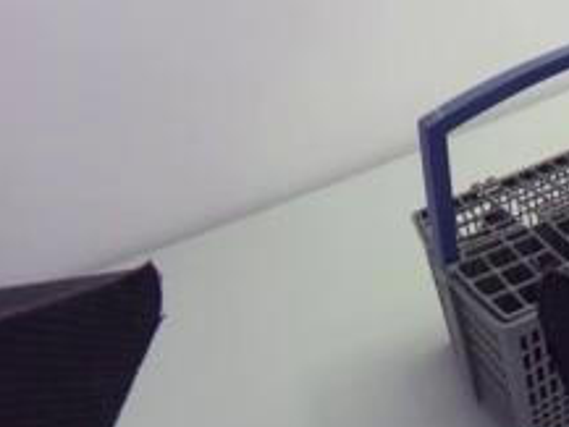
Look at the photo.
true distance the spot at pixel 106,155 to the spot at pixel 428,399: 51.2 cm.
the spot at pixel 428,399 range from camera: 40.5 cm.
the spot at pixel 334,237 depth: 66.6 cm.
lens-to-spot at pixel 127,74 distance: 70.5 cm.
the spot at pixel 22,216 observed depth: 74.5 cm.
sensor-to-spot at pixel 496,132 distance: 76.3 cm.
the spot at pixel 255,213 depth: 78.7 cm.
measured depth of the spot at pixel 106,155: 73.8 cm.
